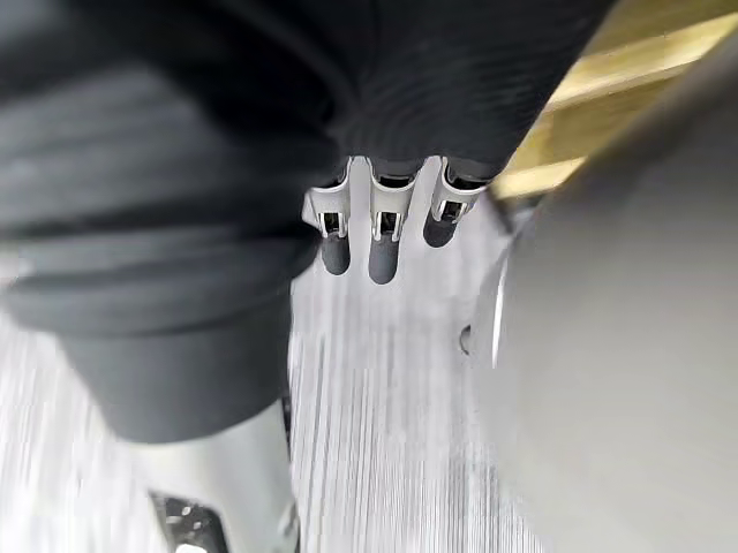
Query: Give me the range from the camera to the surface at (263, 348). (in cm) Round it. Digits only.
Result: 6
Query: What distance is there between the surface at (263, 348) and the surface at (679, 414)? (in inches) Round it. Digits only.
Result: 4
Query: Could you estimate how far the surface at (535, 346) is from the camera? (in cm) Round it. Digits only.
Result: 12
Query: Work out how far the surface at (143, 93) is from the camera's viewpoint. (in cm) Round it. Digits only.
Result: 4
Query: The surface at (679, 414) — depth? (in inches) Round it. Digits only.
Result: 3
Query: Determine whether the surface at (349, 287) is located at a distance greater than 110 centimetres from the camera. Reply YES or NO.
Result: NO.
